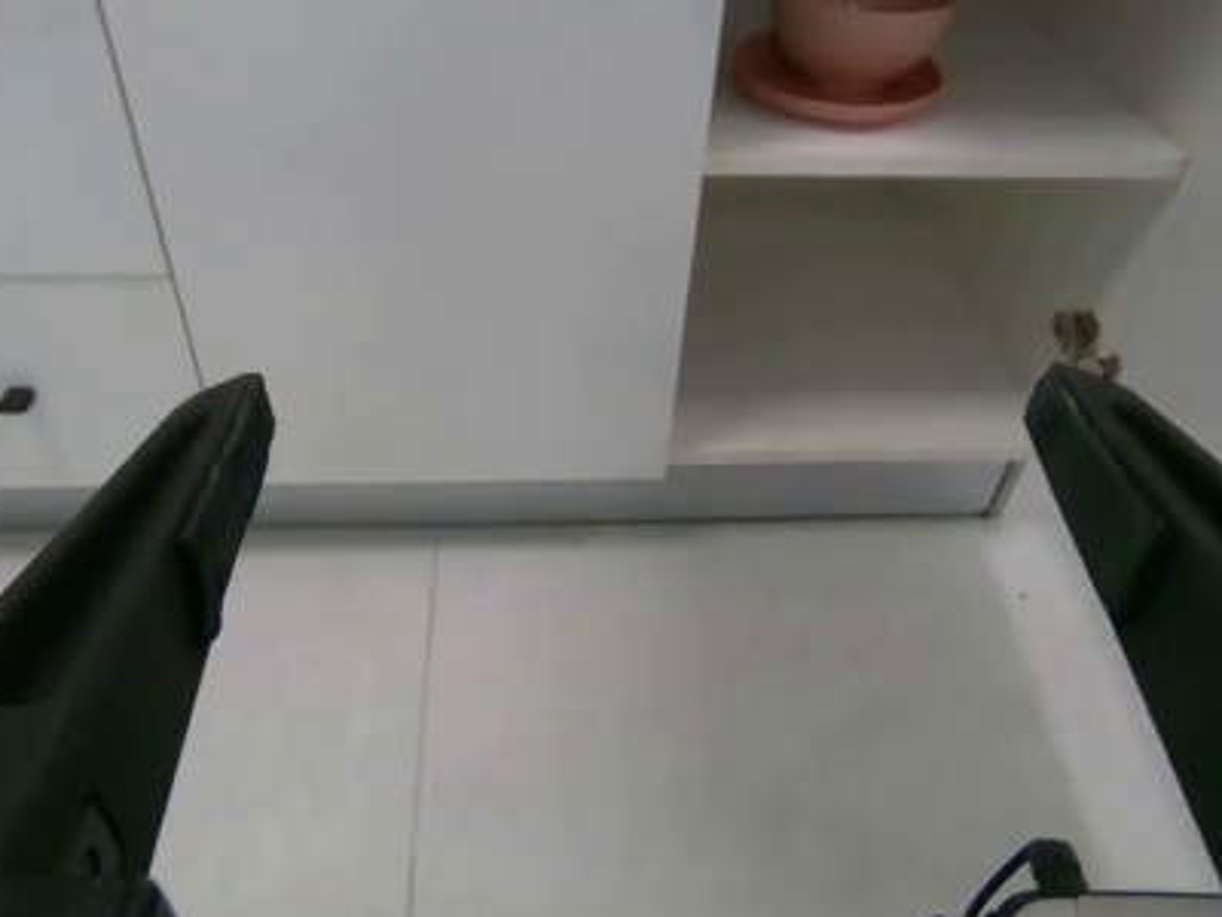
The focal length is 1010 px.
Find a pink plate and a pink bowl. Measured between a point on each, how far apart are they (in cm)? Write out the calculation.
Pink plate: pixel (768, 81), depth ≈ 80.3 cm
Pink bowl: pixel (838, 25), depth ≈ 76.5 cm
Gap across the image ≈ 5.4 cm
Depth gap = 80.3 − 76.5 = 3.8 cm
Total distance = √(gap across the image² + depth gap²) = √(5.4² + 3.8²) = 6.6 cm
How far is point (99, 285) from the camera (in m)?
0.753
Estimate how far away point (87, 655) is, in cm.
8.4
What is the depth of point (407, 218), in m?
0.733
